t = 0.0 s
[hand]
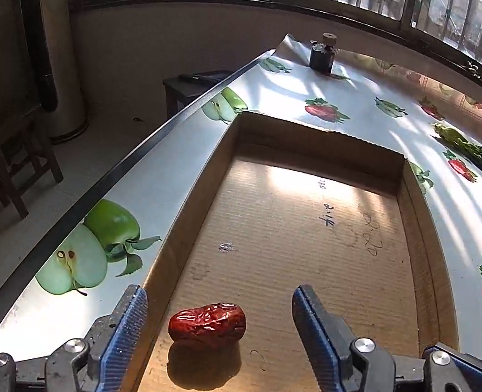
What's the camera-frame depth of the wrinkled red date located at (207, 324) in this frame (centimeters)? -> Roughly 13.9 cm.
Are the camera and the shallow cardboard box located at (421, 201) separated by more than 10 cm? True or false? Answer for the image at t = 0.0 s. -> True.
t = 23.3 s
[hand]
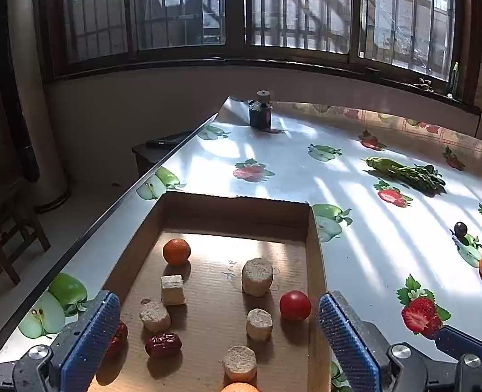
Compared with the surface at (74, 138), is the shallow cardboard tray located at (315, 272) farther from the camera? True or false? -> False.
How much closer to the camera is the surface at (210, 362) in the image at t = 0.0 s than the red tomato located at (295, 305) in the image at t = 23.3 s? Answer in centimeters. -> 9.4 cm.
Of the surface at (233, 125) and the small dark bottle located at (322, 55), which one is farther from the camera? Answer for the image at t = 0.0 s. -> The small dark bottle located at (322, 55).
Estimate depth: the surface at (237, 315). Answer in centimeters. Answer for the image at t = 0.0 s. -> Roughly 14.5 cm.
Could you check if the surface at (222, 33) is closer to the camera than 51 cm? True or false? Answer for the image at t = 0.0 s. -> False.
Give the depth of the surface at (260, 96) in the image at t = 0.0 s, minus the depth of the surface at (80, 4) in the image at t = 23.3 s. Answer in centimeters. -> -89.1 cm.
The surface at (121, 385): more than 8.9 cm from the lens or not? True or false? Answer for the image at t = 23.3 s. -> True.
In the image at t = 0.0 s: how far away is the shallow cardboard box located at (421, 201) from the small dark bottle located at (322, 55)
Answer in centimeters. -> Roughly 46.4 cm.
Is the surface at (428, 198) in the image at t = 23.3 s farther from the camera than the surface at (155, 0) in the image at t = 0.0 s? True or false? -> False.
